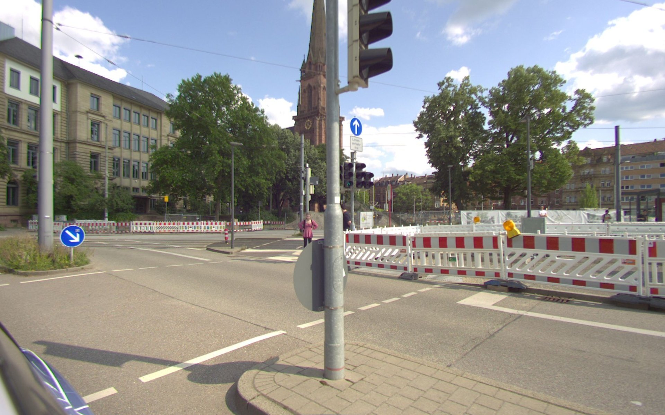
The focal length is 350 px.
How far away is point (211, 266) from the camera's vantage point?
1122 centimetres

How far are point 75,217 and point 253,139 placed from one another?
886 inches

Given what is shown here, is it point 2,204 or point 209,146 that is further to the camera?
point 209,146

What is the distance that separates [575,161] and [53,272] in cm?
5525

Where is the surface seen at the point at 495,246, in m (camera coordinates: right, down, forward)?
(3.50, 0.81, 7.21)

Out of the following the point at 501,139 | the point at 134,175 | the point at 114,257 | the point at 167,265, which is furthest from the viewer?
the point at 134,175

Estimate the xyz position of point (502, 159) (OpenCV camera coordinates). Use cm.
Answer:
(2132, -551, 4213)

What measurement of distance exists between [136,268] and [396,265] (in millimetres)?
8051

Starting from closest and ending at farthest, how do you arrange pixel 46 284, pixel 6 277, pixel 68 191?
pixel 46 284 → pixel 6 277 → pixel 68 191

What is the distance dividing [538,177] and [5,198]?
2417 inches

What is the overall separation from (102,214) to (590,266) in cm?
4603

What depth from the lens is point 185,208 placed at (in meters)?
64.6

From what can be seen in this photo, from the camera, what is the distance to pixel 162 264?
11.5m

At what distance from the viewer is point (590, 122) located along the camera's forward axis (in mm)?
43578

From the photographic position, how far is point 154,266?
11.0 m

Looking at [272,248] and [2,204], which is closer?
[272,248]

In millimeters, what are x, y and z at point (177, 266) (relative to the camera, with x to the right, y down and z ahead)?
(-4883, 1890, 11239)

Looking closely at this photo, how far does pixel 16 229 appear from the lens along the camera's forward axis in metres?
40.3

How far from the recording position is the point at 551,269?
32.8 ft

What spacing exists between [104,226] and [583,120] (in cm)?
5649

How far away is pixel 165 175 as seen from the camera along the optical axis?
141ft

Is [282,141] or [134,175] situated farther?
[134,175]

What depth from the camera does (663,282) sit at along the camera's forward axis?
27.6ft
